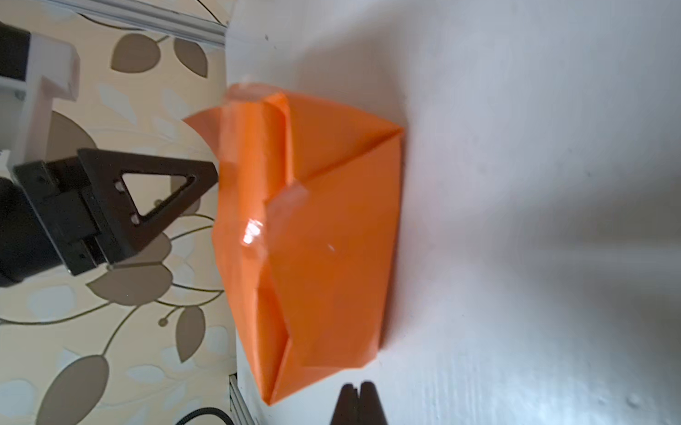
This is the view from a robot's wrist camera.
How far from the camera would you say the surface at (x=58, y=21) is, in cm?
62 cm.
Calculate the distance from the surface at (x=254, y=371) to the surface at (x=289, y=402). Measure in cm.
23 cm.
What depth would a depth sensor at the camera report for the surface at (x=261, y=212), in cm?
13 cm.
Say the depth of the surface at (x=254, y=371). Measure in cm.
16 cm.
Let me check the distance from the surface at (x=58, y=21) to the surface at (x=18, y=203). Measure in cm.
60 cm.
